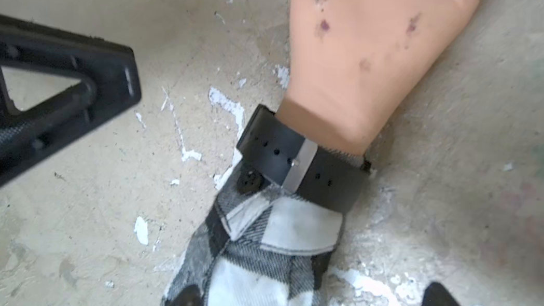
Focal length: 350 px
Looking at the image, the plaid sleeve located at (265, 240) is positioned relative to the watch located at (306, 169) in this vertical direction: down.
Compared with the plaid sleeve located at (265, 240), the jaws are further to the right in the image.
